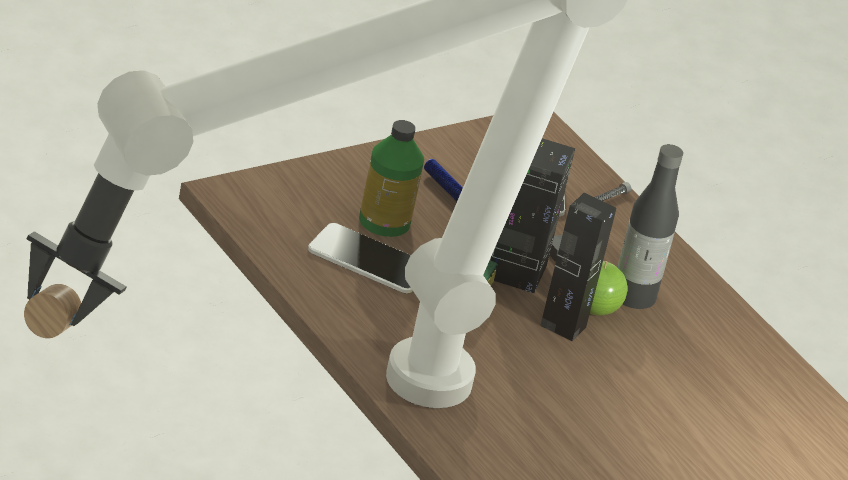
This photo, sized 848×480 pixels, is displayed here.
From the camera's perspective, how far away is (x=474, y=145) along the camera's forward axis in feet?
15.344

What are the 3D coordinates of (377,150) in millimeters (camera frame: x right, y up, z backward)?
(-60, 116, -4424)

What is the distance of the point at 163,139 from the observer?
12.420 ft

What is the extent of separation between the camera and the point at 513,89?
13.079 ft

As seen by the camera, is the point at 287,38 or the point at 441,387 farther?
the point at 287,38

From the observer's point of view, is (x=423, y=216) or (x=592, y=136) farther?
(x=592, y=136)

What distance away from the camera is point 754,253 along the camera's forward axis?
241.99 inches

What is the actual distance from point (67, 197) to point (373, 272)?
1635 mm

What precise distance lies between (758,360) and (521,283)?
321mm

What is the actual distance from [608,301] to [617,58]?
2.272m

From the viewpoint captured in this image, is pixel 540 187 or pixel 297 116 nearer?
pixel 540 187

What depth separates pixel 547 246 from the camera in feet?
14.450

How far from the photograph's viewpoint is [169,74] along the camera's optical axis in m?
6.284

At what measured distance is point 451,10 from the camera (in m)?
3.866

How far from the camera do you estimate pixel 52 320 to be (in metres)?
3.883

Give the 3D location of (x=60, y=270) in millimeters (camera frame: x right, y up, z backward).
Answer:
(-612, -51, -5749)

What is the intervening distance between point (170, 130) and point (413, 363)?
56.3cm
